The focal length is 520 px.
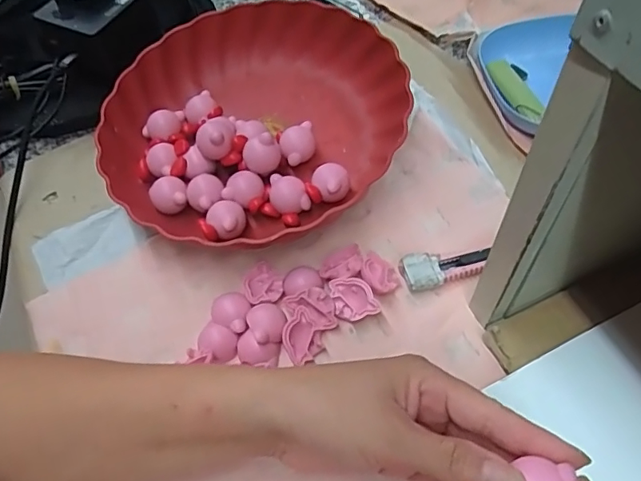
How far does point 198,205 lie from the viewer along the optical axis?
393 millimetres

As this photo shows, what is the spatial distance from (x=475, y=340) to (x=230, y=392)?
17.3cm

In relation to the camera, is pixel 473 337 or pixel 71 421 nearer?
pixel 71 421

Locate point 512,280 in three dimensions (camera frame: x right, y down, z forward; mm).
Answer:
(109, 23, 296)

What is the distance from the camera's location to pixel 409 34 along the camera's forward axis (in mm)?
544

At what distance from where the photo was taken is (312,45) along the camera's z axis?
0.48 m

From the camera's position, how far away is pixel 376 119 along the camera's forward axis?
0.44 metres

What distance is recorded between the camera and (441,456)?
0.23m

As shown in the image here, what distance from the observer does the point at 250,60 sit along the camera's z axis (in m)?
0.49

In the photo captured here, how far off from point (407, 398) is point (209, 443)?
105 mm

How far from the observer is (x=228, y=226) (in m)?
0.38

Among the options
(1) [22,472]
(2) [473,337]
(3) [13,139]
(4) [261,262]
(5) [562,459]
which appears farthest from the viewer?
(3) [13,139]

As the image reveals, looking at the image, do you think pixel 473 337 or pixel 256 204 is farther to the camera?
pixel 256 204

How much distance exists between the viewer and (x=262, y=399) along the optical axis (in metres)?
0.25

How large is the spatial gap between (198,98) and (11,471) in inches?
12.12

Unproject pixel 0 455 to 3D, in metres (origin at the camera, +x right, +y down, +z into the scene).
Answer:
(-0.166, 0.111, 0.270)

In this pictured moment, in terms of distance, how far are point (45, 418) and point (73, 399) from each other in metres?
0.02

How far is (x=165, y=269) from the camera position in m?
0.39

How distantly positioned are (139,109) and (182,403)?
0.926 ft

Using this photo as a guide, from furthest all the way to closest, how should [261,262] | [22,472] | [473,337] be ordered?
[261,262]
[473,337]
[22,472]

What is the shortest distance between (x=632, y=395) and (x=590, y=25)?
0.25 metres

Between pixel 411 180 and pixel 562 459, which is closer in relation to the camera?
pixel 562 459

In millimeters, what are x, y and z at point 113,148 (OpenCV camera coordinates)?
(-165, -74, 416)
